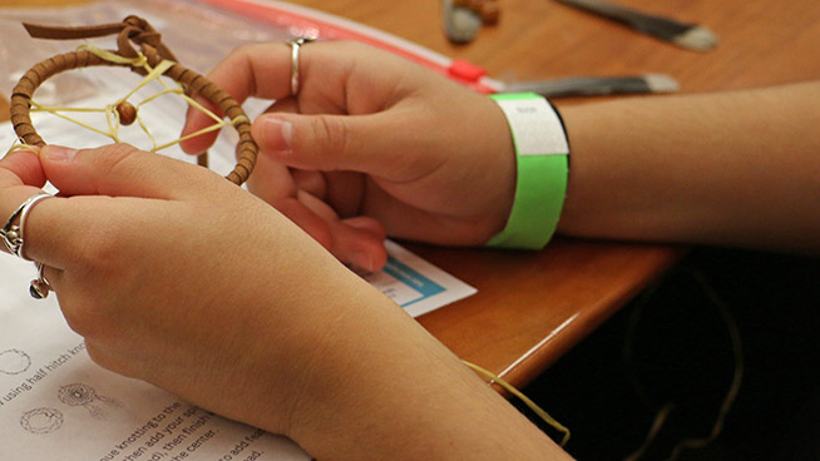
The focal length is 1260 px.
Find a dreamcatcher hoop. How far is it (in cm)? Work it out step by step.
Position in the image: (138, 60)
Endpoints: (25, 28), (246, 115)
Apparent size = sqrt((246 - 25)^2 + (115 - 28)^2) = 238 px
Actual size: about 8.0 cm
Distance = focal length * actual size / apparent size = 1260 * 8.0 / 238 = 42.4 cm
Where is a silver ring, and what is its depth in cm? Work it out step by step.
Position in the image: (19, 224)
Endpoints: (9, 249), (38, 192)
Apparent size = sqrt((38 - 9)^2 + (249 - 192)^2) = 64 px
Actual size: about 1.8 cm
Distance = focal length * actual size / apparent size = 1260 * 1.8 / 64 = 35.4 cm
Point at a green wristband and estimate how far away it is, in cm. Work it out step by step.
Position in the image: (534, 170)
Endpoints: (533, 248), (534, 94)
Apparent size = sqrt((534 - 533)^2 + (248 - 94)^2) = 154 px
Actual size: about 5.6 cm
Distance = focal length * actual size / apparent size = 1260 * 5.6 / 154 = 45.8 cm
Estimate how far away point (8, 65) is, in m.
0.52
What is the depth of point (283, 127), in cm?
41.1
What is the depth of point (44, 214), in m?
0.35
